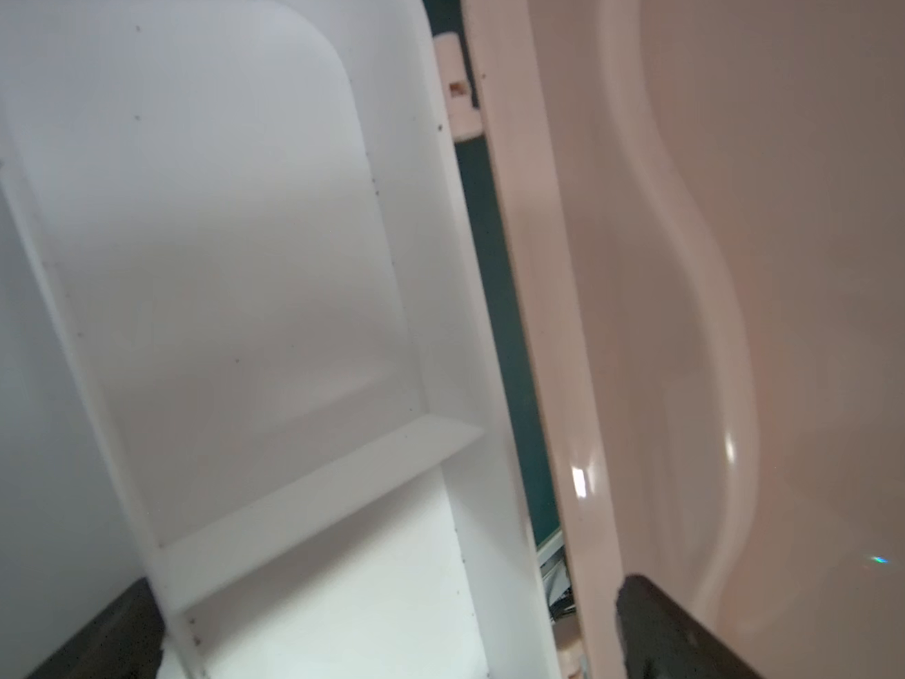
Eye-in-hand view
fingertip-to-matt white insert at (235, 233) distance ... 81 millimetres.
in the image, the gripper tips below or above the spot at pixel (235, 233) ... Below.
